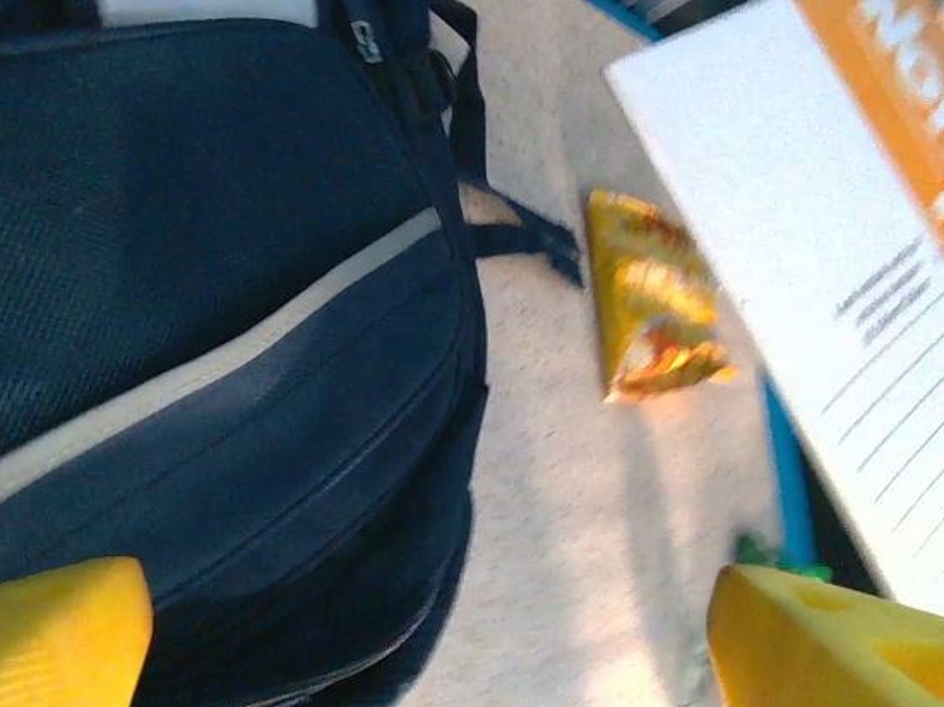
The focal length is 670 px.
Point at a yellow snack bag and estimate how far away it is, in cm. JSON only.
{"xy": [651, 279], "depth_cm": 47.5}
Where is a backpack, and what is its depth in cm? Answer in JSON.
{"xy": [180, 339], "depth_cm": 19.5}
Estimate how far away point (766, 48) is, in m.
0.168
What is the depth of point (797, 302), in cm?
15.3
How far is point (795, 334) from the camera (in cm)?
15.1
